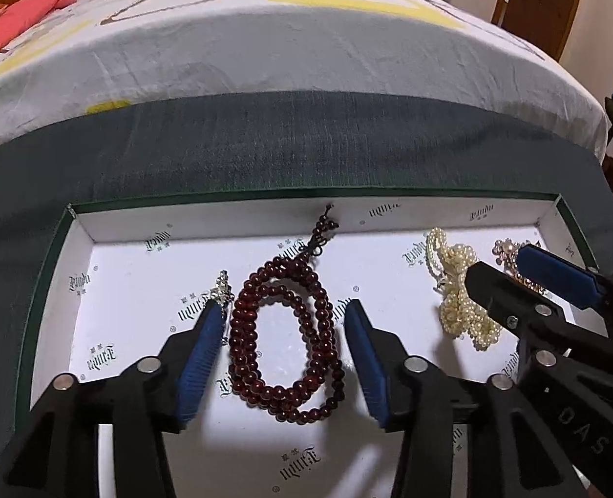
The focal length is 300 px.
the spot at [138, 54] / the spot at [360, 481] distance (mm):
407
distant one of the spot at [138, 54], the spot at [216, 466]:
spot at [138, 54]
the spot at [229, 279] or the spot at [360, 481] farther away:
spot at [229, 279]
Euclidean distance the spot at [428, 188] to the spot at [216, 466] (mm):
172
